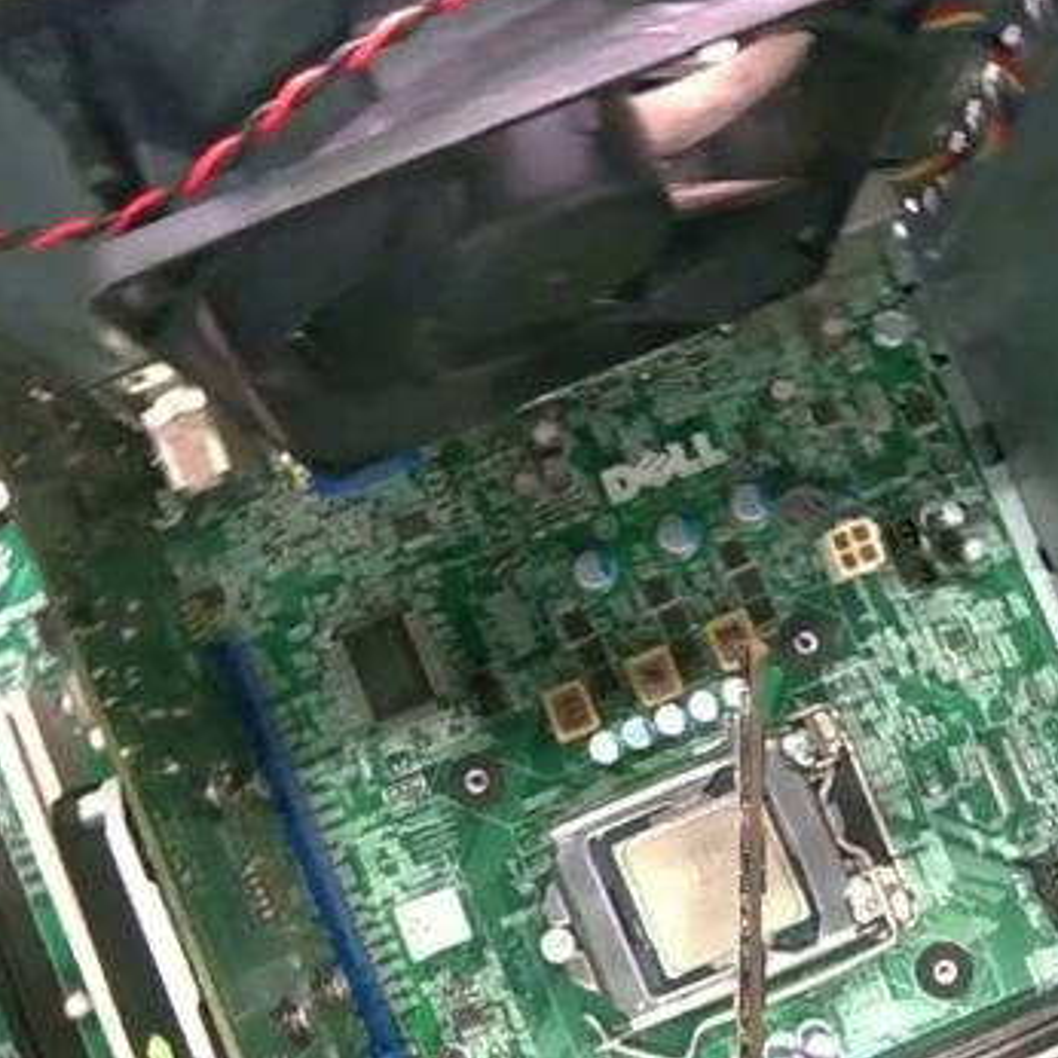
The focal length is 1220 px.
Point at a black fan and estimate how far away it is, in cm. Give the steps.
Position in the image: (536, 215)
Endpoints: (160, 354), (903, 56)
Size in the image = √((903 − 160)² + (354 − 56)²) = 801 px
Actual size ≈ 9.1 cm
Depth = focal length × actual size ÷ size in the image = 1220 × 9.1 ÷ 801 = 13.9 cm
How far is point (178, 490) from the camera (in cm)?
23.2
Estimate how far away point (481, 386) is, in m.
0.20
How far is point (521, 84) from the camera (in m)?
0.12
